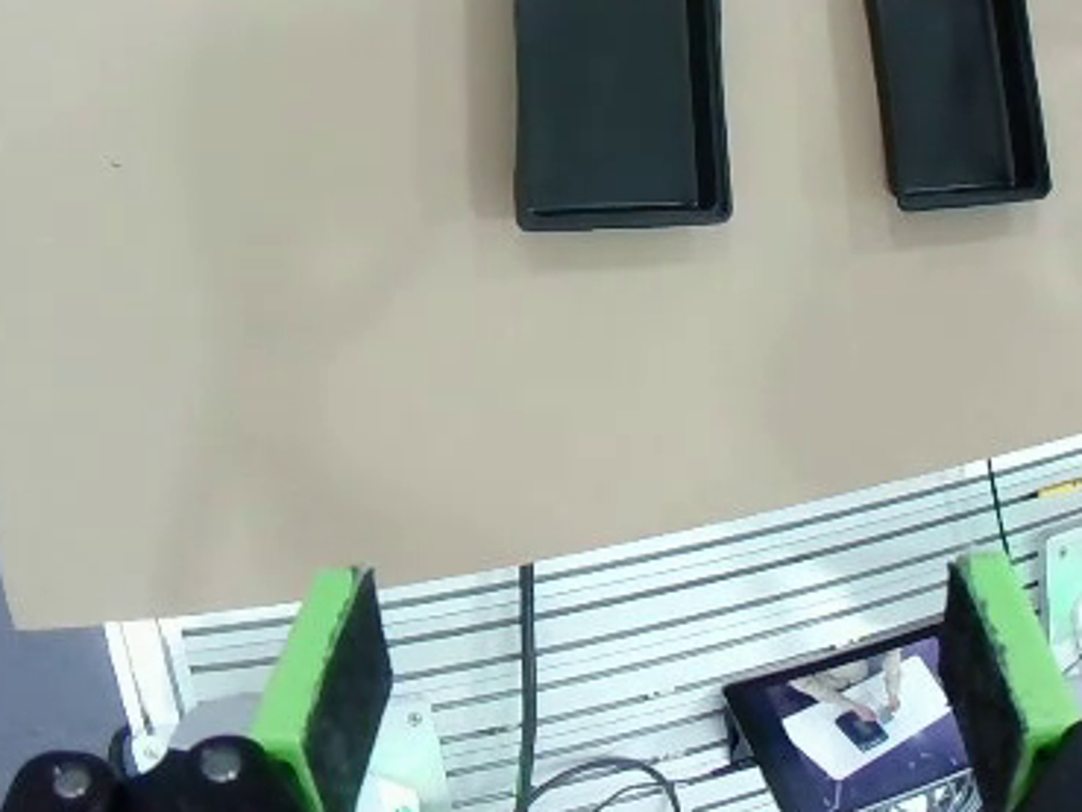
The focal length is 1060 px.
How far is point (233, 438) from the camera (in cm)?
58.9
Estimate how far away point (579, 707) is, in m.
0.799
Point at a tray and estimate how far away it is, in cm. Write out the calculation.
Pixel: (614, 4)
Endpoints: (520, 79), (720, 74)
Apparent size = sqrt((720 - 520)^2 + (79 - 74)^2) = 200 px
True size ≈ 12.7 cm
Depth = focal length * true size / apparent size = 1060 * 12.7 / 200 = 67.3 cm
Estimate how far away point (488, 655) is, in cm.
77.2
